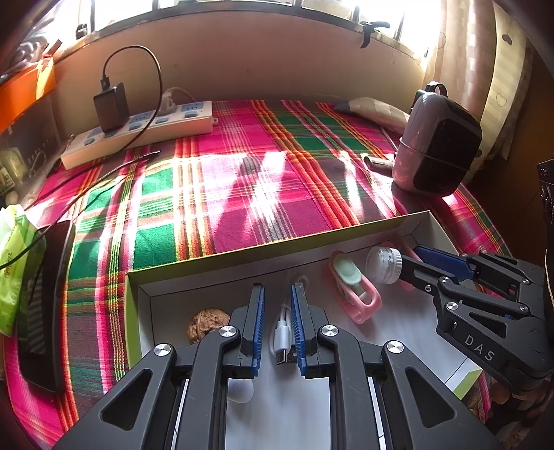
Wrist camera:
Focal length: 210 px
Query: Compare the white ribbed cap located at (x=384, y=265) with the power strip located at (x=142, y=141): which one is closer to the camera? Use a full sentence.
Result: Of the white ribbed cap located at (x=384, y=265) and the power strip located at (x=142, y=141), the one in front from the camera's view is the white ribbed cap.
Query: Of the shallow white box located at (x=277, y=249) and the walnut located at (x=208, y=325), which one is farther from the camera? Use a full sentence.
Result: For the walnut located at (x=208, y=325) versus the shallow white box located at (x=277, y=249), the deeper object is the shallow white box.
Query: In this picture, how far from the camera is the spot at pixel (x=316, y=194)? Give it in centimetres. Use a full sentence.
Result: The camera depth at the spot at pixel (x=316, y=194) is 20.3 cm.
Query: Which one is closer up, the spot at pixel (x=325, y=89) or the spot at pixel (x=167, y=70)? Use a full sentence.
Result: The spot at pixel (x=325, y=89) and the spot at pixel (x=167, y=70) differ in depth, and the closer of them is the spot at pixel (x=167, y=70).
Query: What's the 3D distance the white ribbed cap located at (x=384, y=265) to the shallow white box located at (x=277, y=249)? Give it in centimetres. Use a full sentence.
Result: Measured in 3D, the distance from the white ribbed cap located at (x=384, y=265) to the shallow white box located at (x=277, y=249) is 7.6 cm.
